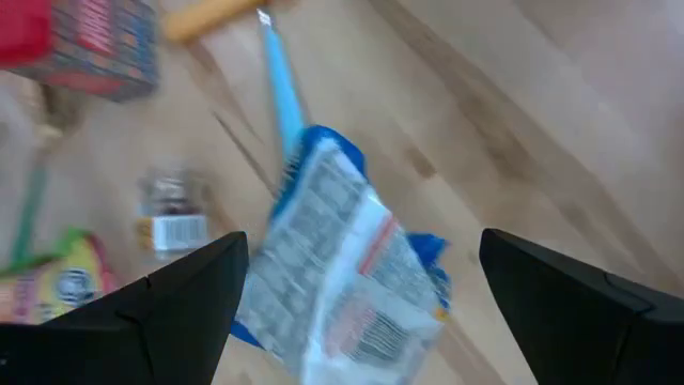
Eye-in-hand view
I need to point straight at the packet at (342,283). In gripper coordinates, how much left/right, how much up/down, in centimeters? left: 1.0 centimeters, down: 3.1 centimeters
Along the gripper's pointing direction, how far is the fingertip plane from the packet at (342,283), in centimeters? 2.6 centimeters
